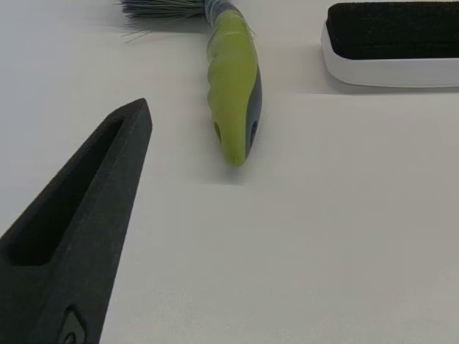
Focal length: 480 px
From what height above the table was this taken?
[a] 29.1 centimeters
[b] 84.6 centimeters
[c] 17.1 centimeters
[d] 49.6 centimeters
[c] 17.1 centimeters
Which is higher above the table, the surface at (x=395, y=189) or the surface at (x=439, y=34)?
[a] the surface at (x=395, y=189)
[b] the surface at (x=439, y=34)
[b] the surface at (x=439, y=34)
